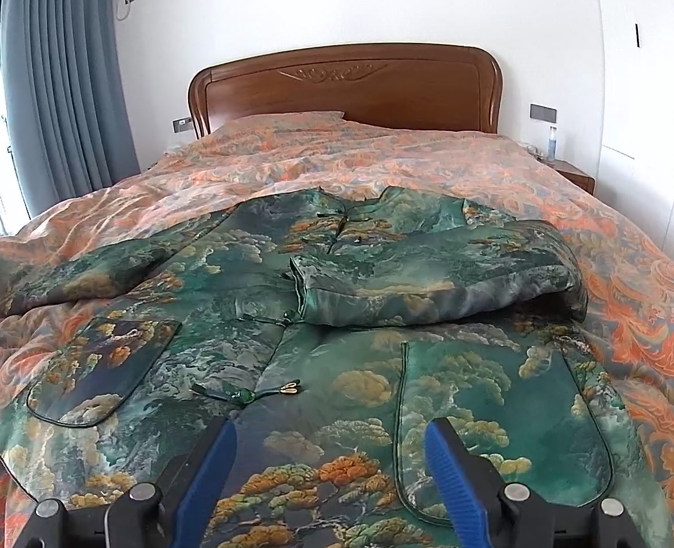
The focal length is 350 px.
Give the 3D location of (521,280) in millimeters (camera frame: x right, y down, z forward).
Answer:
(160, 1, 276)

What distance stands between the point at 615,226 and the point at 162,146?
266.2 centimetres

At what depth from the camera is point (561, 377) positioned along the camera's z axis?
209mm

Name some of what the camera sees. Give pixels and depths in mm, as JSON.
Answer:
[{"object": "green brocade jacket", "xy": [324, 366], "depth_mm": 230}]

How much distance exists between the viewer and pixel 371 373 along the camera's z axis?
0.732 feet

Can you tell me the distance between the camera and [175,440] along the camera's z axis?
0.18 metres

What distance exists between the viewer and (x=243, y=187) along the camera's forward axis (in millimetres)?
801

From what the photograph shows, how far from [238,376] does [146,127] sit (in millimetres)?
2688

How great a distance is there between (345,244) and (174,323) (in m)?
0.23

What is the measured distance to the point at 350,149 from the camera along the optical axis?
1.14 metres

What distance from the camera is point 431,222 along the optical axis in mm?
484

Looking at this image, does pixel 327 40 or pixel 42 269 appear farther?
pixel 327 40

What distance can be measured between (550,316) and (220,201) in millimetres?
643

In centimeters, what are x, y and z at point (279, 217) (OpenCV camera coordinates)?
(-8.8, -8.9, 54.1)

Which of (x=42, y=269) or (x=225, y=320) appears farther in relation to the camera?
(x=42, y=269)

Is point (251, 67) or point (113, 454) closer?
point (113, 454)

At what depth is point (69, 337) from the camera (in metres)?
0.35

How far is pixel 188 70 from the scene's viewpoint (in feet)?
6.33
